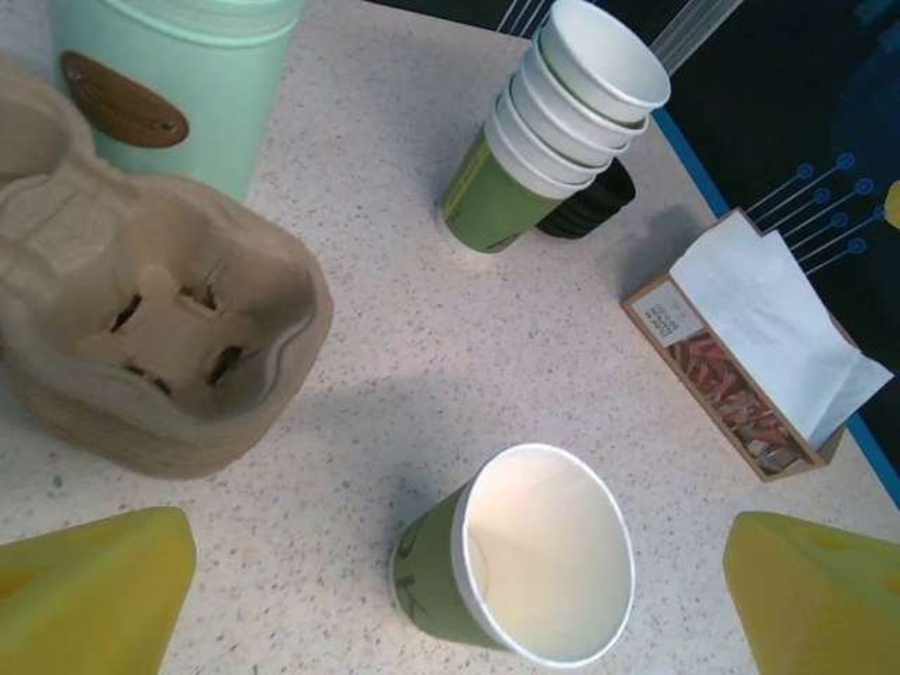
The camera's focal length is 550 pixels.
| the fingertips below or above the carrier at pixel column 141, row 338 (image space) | below |
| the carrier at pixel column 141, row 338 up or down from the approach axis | down |
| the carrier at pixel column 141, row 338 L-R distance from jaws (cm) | left: 13.9 |
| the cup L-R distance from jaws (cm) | right: 3.5 |
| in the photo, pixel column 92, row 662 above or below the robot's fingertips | below |
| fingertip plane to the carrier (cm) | 14.2 |
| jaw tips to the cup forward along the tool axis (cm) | 14.1 |
